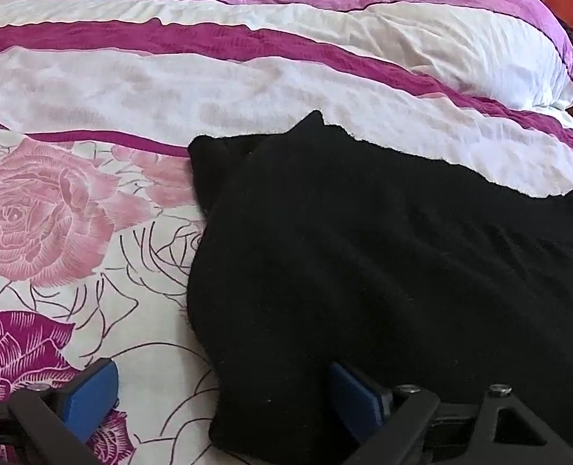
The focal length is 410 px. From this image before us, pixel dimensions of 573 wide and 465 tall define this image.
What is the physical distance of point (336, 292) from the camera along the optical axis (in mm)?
177

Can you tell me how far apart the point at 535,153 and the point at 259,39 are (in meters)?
0.39

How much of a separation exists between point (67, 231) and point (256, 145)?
0.14m

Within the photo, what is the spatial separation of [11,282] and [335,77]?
385 millimetres

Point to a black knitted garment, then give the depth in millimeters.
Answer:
(380, 277), 190 millimeters

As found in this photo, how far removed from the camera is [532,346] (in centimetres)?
17.3

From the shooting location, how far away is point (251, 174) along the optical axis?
22.7 cm

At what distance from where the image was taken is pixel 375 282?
0.19 meters

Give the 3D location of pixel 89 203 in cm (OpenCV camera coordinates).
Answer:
(-10.5, -1.7, 20.6)

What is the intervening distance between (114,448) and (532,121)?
2.383 ft

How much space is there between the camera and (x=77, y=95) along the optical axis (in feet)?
0.99

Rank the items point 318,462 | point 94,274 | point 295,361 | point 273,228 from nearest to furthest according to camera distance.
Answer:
point 318,462 < point 295,361 < point 94,274 < point 273,228

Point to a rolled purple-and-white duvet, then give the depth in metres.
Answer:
(446, 17), 0.703 metres

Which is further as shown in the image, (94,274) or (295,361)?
(94,274)

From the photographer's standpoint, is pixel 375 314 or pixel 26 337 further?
pixel 375 314

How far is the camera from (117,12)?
1.954 ft

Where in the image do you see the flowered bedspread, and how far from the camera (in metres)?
(14,210), 0.184 metres

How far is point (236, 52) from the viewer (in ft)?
1.52

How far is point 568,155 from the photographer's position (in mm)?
488

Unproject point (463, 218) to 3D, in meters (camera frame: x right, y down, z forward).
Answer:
(0.127, -0.012, 0.279)
